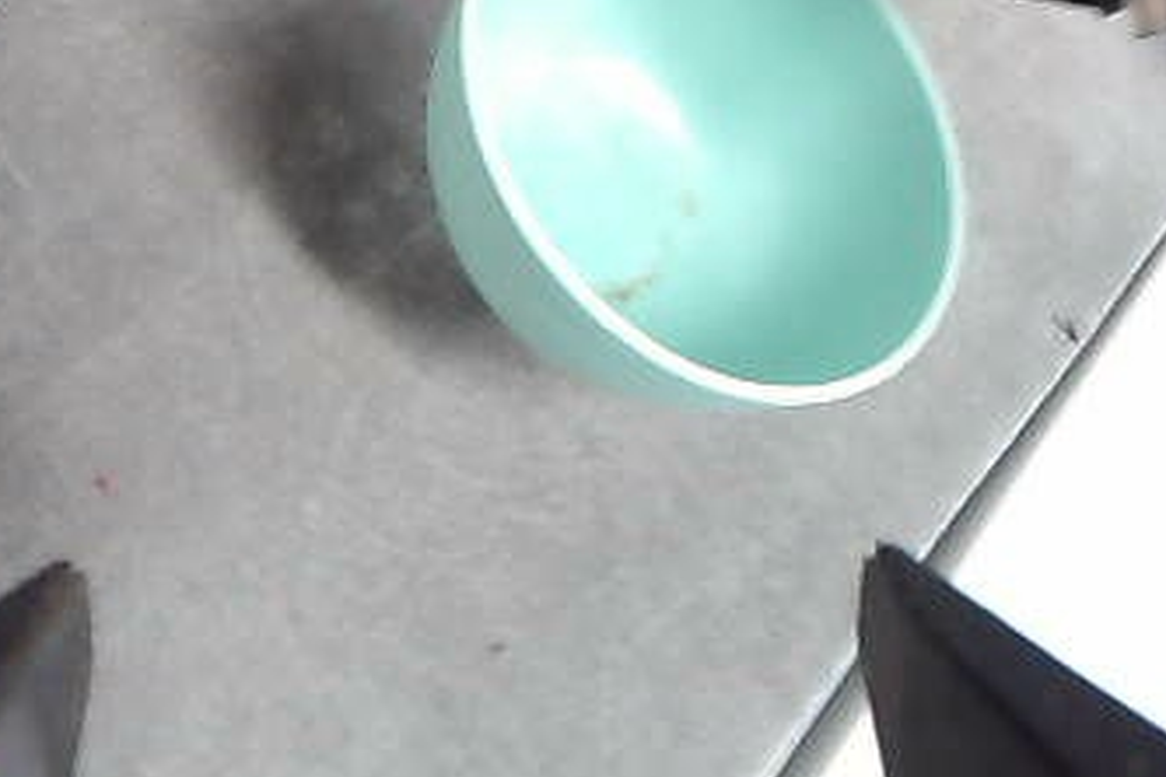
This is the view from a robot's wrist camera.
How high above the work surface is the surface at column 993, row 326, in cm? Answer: 0.0 centimetres.
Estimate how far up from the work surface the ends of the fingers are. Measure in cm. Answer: 21.0 centimetres.
